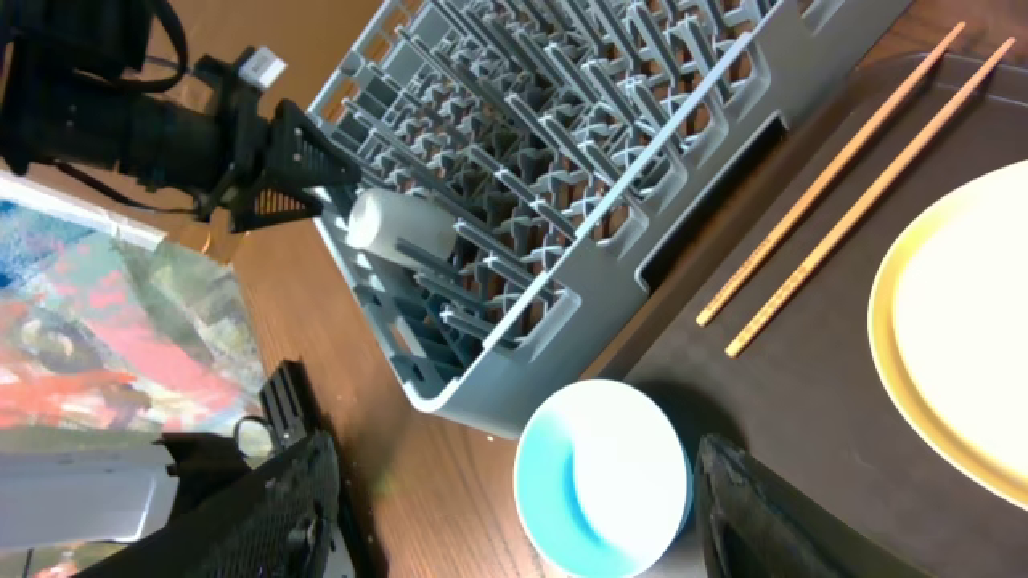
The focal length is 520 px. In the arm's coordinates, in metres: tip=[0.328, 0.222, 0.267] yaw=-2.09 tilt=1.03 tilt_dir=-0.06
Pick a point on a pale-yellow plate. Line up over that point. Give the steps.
Pale-yellow plate: pixel (948, 312)
Where the gripper would land: (798, 520)
Gap right in the image: about 0.096 m
Gap up in the image: about 0.101 m
Image right, in the arm's axes = (cos(yaw), sin(yaw)) = (cos(-2.09), sin(-2.09)) = (-0.496, -0.868)
Image up, in the arm's axes = (-sin(yaw), cos(yaw)) = (0.868, -0.496)
Move = gap right * image right + gap up * image up = 0.096 * (-0.496, -0.868) + 0.101 * (0.868, -0.496) = (0.040, -0.133) m
New position = tip + move = (0.328, 0.222) + (0.040, -0.133) = (0.368, 0.089) m
Length of the move = sqrt(0.040^2 + (-0.133)^2) = 0.139 m
Lined up already (within 0.02 m)? 0.139 >= 0.02, so no
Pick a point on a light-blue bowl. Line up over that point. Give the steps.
Light-blue bowl: pixel (601, 463)
Where the gripper would land: (798, 520)
Gap right in the image: about -0.118 m
Gap up in the image: about 0.039 m
Image right, in the arm's axes = (cos(yaw), sin(yaw)) = (cos(-2.09), sin(-2.09)) = (-0.496, -0.868)
Image up, in the arm's axes = (-sin(yaw), cos(yaw)) = (0.868, -0.496)
Move = gap right * image right + gap up * image up = -0.118 * (-0.496, -0.868) + 0.039 * (0.868, -0.496) = (0.092, 0.083) m
New position = tip + move = (0.328, 0.222) + (0.092, 0.083) = (0.420, 0.305) m
Length of the move = sqrt(0.092^2 + 0.083^2) = 0.124 m
Lined up already (within 0.02 m)? 0.124 >= 0.02, so no
